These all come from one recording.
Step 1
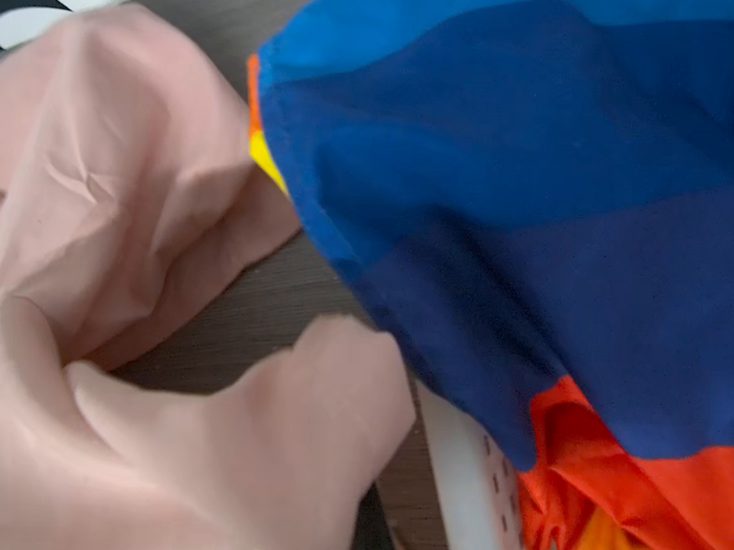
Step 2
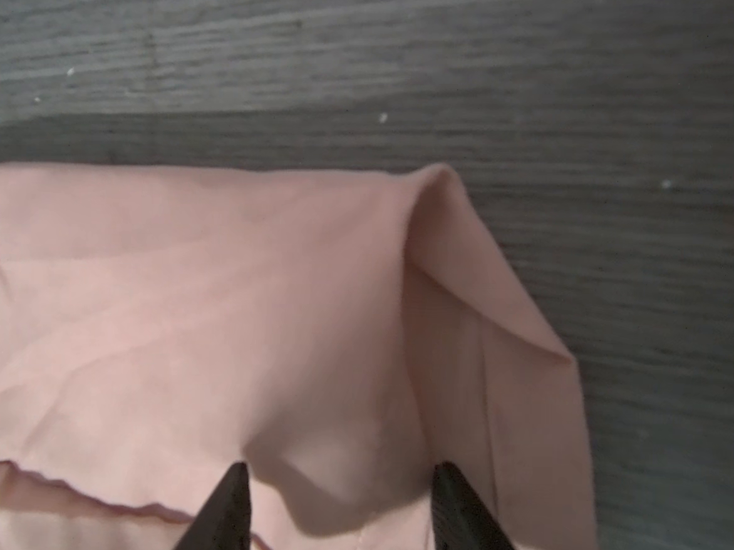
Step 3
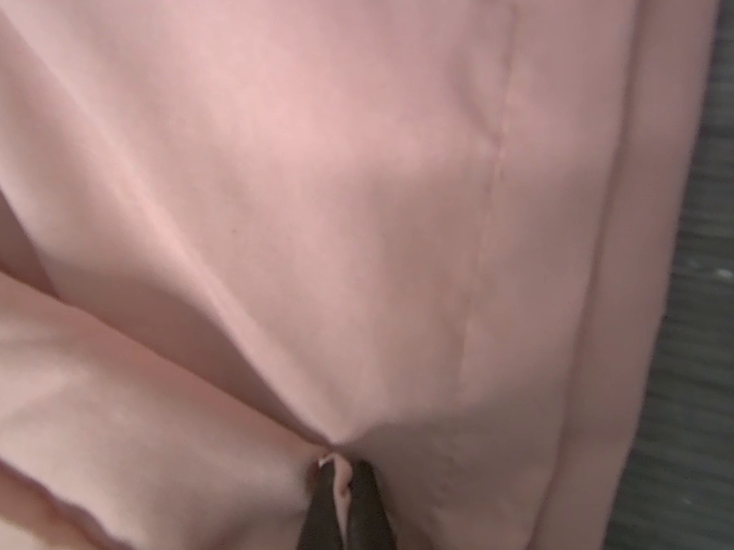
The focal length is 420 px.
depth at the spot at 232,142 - 7.9 cm
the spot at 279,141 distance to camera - 7.7 cm
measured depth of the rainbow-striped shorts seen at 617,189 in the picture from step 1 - 11.9 cm
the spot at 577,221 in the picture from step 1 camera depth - 11.9 cm
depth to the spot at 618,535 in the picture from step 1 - 13.6 cm
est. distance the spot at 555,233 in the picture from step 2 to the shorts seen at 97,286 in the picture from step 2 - 10.3 cm
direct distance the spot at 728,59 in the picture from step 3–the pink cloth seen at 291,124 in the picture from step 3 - 7.0 cm
